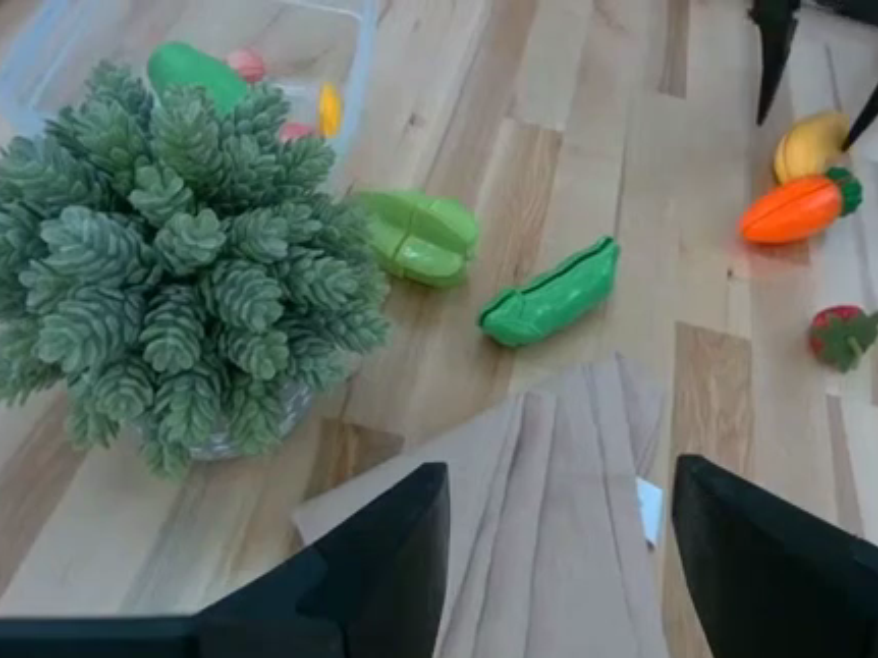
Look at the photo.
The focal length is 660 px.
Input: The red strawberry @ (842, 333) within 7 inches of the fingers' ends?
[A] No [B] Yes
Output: A
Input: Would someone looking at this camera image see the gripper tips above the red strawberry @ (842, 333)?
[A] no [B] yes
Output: A
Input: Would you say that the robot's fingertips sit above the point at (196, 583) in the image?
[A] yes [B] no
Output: A
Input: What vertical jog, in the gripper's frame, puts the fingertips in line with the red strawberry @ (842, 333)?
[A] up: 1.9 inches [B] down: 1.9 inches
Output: B
